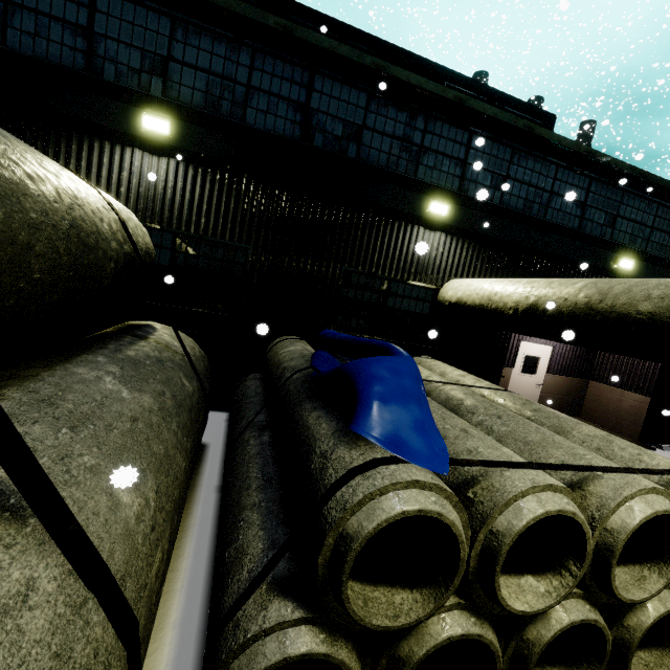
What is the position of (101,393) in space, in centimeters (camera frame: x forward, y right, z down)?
(243, -169, 42)

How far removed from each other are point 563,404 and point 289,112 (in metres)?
13.3

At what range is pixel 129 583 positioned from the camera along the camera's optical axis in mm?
1601

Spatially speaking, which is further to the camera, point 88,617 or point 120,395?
point 120,395

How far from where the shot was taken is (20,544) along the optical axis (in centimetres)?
124

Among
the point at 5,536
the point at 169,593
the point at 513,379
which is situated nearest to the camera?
the point at 5,536

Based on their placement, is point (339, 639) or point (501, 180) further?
point (501, 180)

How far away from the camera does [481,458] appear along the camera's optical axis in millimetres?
2754

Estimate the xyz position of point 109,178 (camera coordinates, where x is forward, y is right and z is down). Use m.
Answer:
(6.13, -4.13, -2.87)

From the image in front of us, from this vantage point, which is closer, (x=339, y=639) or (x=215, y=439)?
(x=339, y=639)

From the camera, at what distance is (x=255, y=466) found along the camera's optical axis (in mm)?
3678

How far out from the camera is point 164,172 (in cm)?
634

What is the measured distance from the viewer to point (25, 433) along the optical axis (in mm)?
1694

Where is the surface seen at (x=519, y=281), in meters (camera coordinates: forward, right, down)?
(6.19, 3.41, -1.00)

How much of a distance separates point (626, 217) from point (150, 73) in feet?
40.4

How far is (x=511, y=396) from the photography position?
5.35 metres

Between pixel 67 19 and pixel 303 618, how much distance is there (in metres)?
9.15

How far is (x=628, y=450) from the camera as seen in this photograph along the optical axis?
3.68 meters

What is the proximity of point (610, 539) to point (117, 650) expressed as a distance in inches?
128

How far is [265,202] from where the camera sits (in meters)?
6.89

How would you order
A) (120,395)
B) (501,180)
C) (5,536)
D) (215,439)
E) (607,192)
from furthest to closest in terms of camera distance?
(607,192), (501,180), (215,439), (120,395), (5,536)

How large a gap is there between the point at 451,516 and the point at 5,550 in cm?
212

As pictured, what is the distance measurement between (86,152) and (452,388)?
749 centimetres
